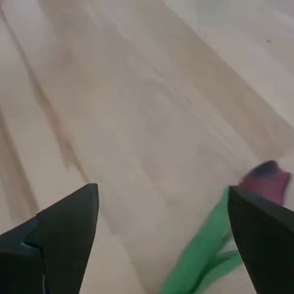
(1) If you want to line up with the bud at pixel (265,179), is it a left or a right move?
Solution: Right
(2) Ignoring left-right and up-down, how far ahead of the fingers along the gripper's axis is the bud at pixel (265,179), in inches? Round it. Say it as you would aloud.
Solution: Three inches
